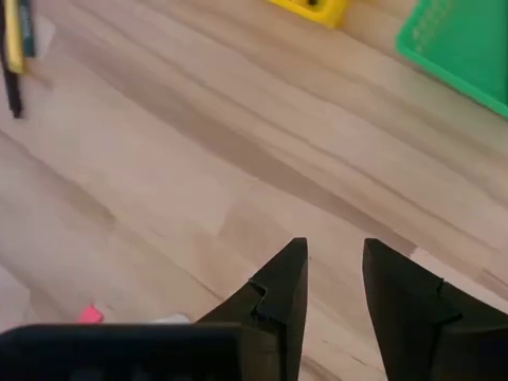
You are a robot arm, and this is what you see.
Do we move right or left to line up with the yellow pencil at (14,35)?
left

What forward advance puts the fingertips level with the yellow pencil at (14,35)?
298 millimeters

